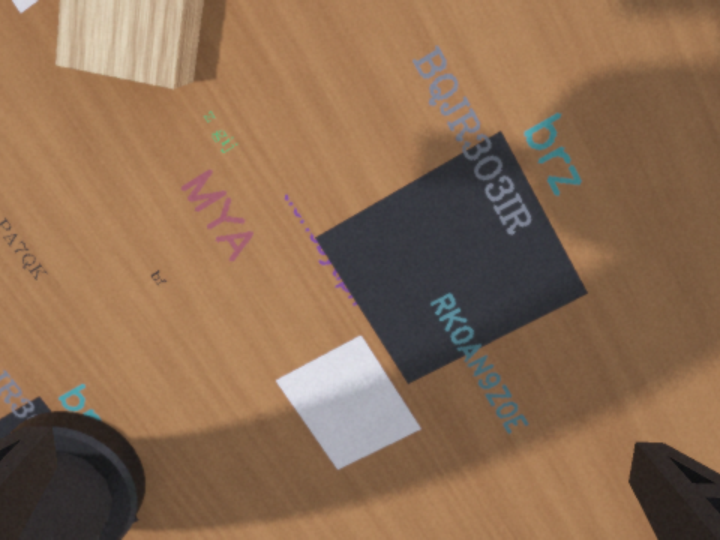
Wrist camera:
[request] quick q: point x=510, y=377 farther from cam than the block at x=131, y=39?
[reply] yes
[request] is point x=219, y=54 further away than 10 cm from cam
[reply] yes
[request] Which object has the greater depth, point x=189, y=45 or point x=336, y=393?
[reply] point x=336, y=393
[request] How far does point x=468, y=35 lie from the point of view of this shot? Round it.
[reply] 34 cm
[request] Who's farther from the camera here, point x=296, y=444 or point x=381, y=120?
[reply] point x=296, y=444
